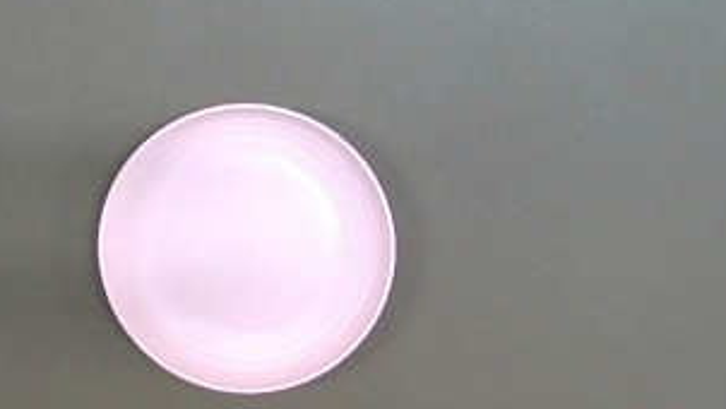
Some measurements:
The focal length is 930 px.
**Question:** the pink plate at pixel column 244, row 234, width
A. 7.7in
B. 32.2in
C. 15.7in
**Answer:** A

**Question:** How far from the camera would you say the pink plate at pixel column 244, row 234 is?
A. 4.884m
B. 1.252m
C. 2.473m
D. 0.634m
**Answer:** D

